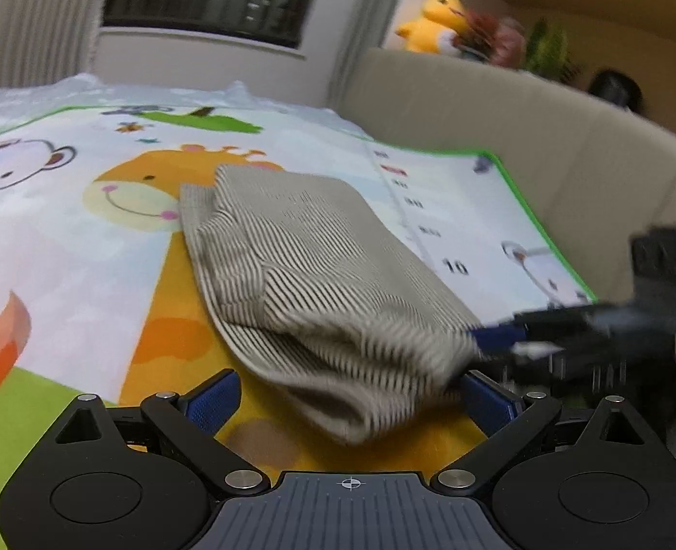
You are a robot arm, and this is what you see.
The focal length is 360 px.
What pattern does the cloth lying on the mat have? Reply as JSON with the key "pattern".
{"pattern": "stripes"}

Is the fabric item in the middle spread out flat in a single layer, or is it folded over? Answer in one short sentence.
It is folded over itself.

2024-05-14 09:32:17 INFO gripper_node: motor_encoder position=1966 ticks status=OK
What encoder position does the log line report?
1966 ticks

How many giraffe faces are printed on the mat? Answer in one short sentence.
There is one giraffe face on the mat.

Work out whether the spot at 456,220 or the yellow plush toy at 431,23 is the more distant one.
The yellow plush toy at 431,23.

